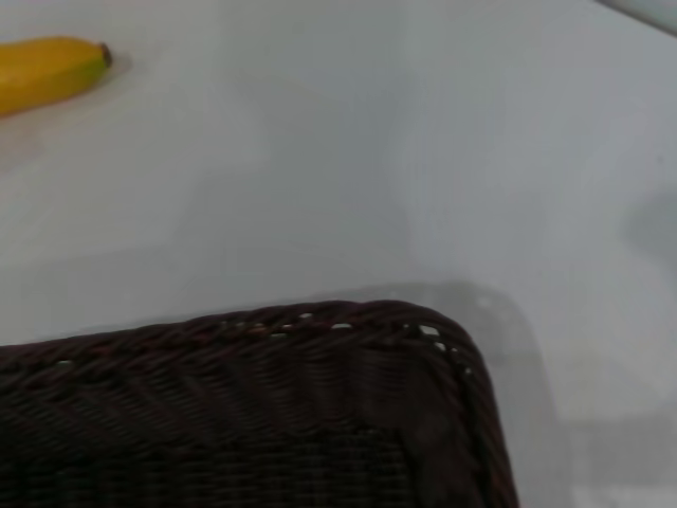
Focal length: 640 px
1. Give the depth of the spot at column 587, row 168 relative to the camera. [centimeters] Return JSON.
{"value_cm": 33.4}
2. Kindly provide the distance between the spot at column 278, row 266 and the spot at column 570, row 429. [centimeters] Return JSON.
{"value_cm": 16.5}
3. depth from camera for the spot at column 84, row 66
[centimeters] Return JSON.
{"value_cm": 36.5}
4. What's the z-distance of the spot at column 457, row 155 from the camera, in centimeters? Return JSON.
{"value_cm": 34.5}
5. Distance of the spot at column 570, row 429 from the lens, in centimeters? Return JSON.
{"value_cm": 30.5}
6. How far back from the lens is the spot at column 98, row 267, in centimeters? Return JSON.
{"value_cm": 35.2}
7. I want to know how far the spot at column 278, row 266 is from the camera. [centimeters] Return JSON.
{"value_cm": 34.2}
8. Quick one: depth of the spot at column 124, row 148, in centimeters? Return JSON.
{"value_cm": 37.1}
